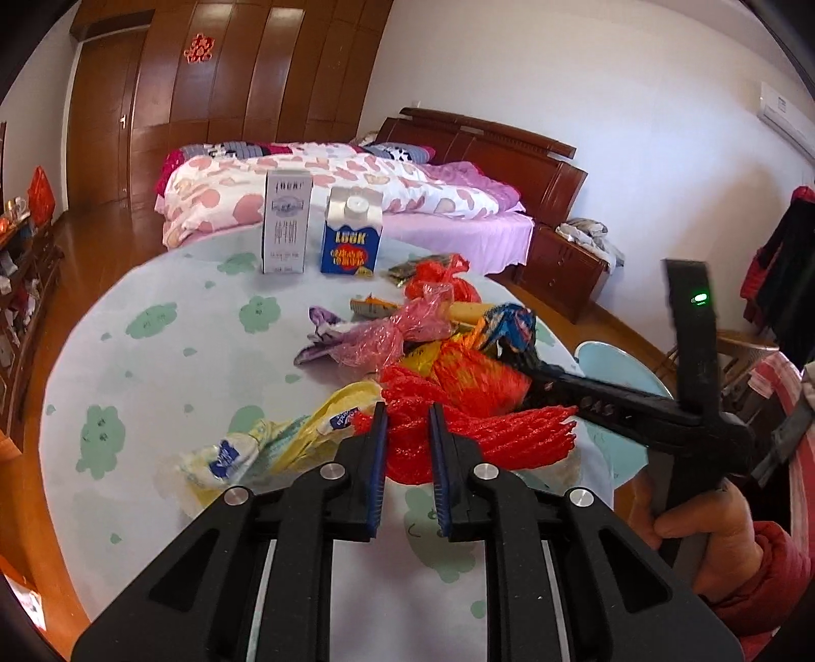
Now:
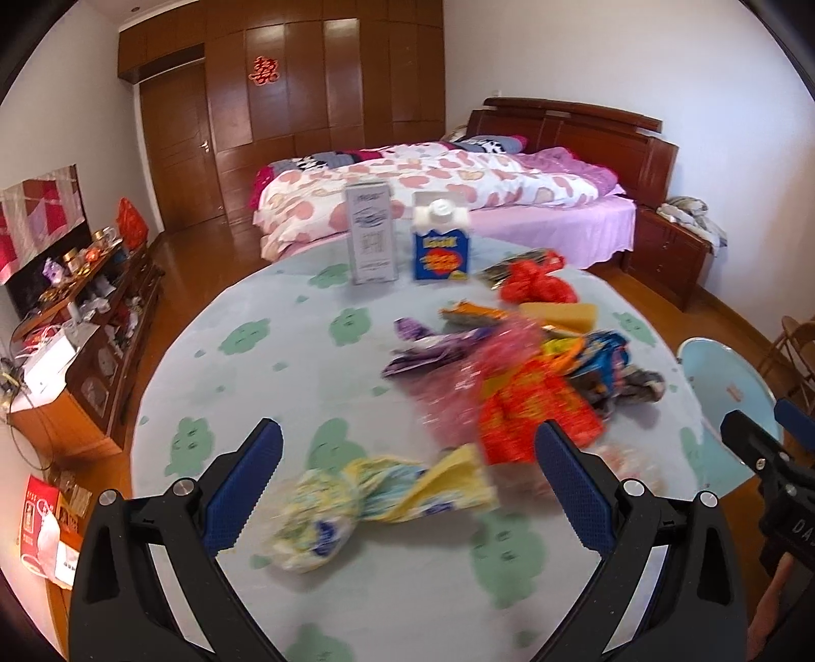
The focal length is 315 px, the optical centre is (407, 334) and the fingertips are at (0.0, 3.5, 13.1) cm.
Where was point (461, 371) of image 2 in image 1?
[375, 337]
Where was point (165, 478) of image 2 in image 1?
[79, 475]
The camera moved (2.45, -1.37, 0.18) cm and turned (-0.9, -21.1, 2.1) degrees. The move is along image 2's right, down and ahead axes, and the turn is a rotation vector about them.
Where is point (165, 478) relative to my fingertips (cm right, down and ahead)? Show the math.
Match in image 1: (79, 475)
Lens distortion: too large to triangulate
Estimated depth ~ 17.4 cm
Right of the camera ~ -19.2 cm
Down from the camera ~ 11.4 cm
From the fingertips = (right, down, depth) - fingertips = (-19.2, 11.4, 17.4) - (0.0, 3.5, 13.1) = (-19.2, 7.9, 4.3) cm
If I closed now, would that point be between the fingertips? no
